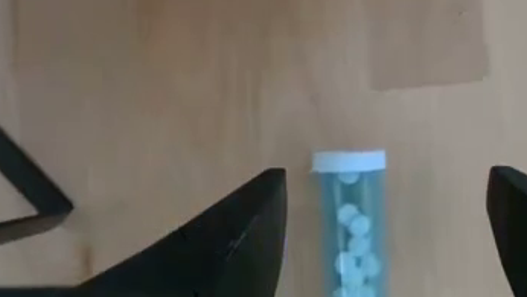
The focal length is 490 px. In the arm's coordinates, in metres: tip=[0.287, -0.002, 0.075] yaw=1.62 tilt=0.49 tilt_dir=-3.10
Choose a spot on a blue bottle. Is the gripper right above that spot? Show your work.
Blue bottle: at (352, 169)
Going straight down, the gripper lands at: (366, 178)
Offset right in the image ≈ -0.006 m
Offset up in the image ≈ 0.002 m
Image right, in the arm's axes = (cos(yaw), sin(yaw)) = (cos(1.62), sin(1.62)) = (-0.049, 0.999)
Image up, in the arm's axes = (-sin(yaw), cos(yaw)) = (-0.999, -0.049)
Move = offset right × image right + offset up × image up = -0.006 × (-0.049, 0.999) + 0.002 × (-0.999, -0.049) = (-0.002, -0.006) m
Target = tip + move = (0.287, -0.002) + (-0.002, -0.006) = (0.285, -0.008) m
Length of the move = √((-0.002)² + (-0.006)²) = 0.006 m
Lined up (within 0.02 m)? 0.006 < 0.02, so yes
